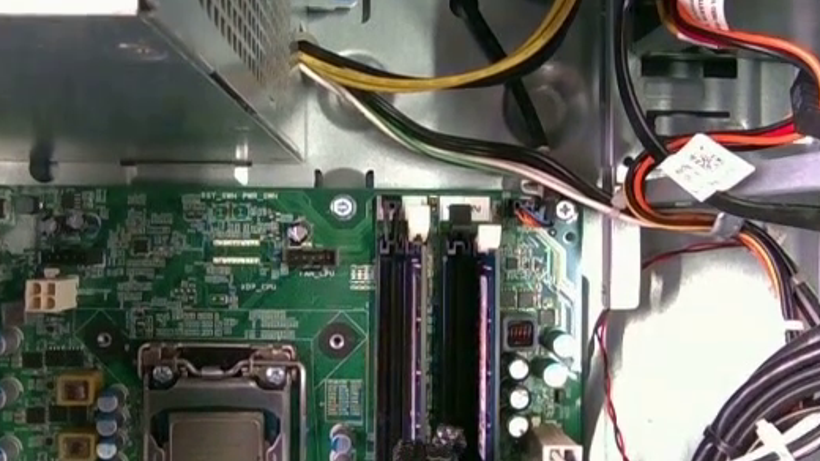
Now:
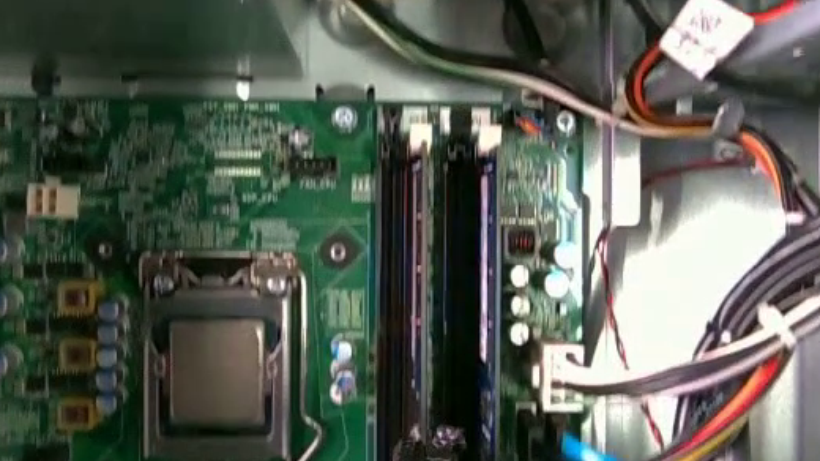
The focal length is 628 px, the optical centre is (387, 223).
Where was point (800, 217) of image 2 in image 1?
[799, 324]
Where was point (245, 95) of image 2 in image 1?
[243, 180]
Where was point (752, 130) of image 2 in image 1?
[752, 228]
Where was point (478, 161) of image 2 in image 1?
[477, 256]
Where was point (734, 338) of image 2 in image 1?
[731, 451]
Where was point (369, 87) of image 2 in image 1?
[368, 171]
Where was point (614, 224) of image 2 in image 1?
[613, 308]
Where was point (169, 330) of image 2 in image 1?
[168, 422]
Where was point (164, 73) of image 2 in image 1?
[162, 161]
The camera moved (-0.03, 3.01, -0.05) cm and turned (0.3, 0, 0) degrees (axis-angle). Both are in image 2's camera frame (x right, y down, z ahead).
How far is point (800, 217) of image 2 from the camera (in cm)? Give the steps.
Same point in image 1: (799, 324)
Lens distortion: small
Corrected for the turn = (799, 324) rotated by (-0.3, 0, 0) degrees = (799, 327)
Parallax in y = 327 - 217 = 110 px
Pixels from centre = 327 - 223 = 104 px
Depth = (focal length × move down - pixels from centre × move ahead) / parallax = (628 × 3.01 - 104 × (-0.05)) / 110 = (1890.28 - (-5.2)) / 110 = 1895.48 / 110 = 17.2 cm
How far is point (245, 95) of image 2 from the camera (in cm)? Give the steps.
Same point in image 1: (243, 180)
Lens distortion: small
Corrected for the turn = (243, 180) rotated by (-0.3, 0, 0) degrees = (243, 183)
Parallax in y = 183 - 95 = 88 px
Pixels from centre = 183 - 223 = -40 px
Depth = (focal length × move down - pixels from centre × move ahead) / parallax = (628 × 3.01 - (-40) × (-0.05)) / 88 = (1890.28 - 2) / 88 = 1888.28 / 88 = 21.5 cm
